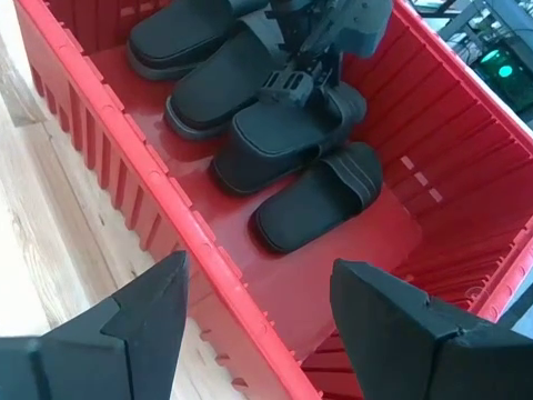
Query: How far apart sideways are the gripper tips and the dark rubbery open-toe slide at 335,190, and in what direction?
Options: left 0.149 m | right 0.149 m
Result: right 0.149 m
Query: Depth estimate for the dark rubbery open-toe slide at 335,190, please.
Options: 2.080 m | 1.037 m | 0.517 m
Result: 0.517 m
